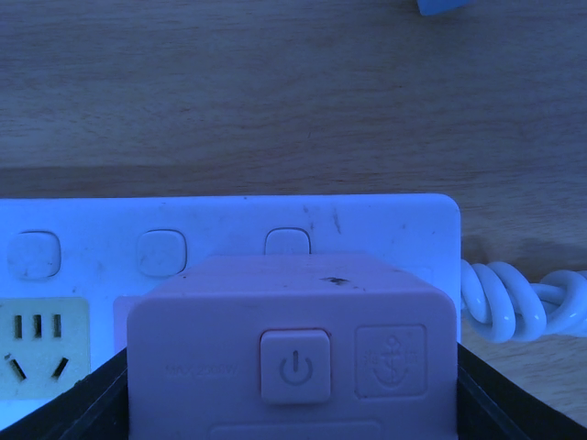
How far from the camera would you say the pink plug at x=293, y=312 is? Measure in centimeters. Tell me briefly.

Close to 7cm.

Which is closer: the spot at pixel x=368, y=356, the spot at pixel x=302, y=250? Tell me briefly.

The nearer one is the spot at pixel x=368, y=356.

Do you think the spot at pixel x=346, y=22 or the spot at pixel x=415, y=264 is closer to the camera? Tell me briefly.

Closer: the spot at pixel x=415, y=264

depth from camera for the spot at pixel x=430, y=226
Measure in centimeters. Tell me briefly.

Estimated at 12cm.

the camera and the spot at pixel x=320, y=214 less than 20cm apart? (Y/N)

Y

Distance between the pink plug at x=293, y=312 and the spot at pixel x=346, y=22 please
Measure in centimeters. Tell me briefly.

Roughly 13cm in a straight line.

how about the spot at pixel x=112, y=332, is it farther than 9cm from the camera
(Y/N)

Y

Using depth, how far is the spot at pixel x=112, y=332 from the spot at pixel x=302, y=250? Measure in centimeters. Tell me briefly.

Somewhere around 7cm.

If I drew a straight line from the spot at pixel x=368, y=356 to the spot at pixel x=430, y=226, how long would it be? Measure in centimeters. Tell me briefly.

roughly 7cm

